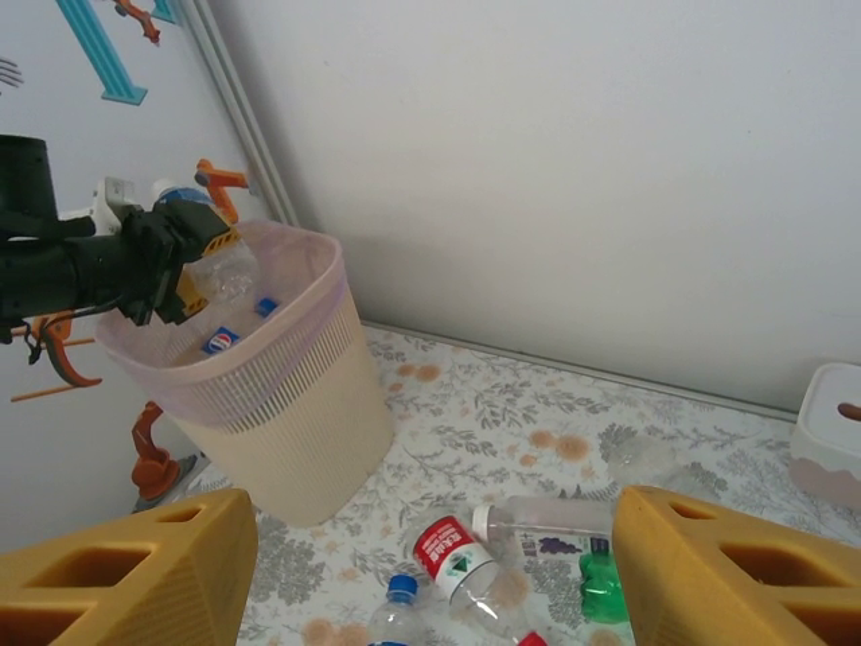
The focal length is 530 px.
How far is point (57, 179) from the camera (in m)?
0.640
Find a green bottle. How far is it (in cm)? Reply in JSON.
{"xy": [606, 606], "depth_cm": 47.9}
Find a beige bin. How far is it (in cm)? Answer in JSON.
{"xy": [285, 409], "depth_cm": 56.1}
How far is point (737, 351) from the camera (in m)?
0.670
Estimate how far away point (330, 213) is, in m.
0.950
